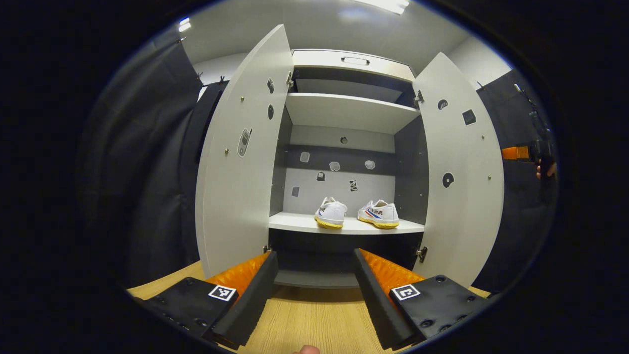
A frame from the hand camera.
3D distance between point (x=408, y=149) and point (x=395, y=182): 17.0 cm.
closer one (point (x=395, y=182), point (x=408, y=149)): Point (x=408, y=149).
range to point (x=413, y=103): 44.7 cm.
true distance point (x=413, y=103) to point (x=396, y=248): 62.3 cm.
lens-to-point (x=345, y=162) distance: 63.4 cm.
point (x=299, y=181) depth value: 62.7 cm.
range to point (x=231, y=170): 21.8 cm.
